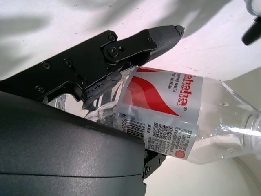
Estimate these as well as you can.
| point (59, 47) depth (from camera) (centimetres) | 26 |
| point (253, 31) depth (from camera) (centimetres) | 23 |
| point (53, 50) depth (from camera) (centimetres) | 26 |
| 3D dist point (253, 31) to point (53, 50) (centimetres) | 31 |
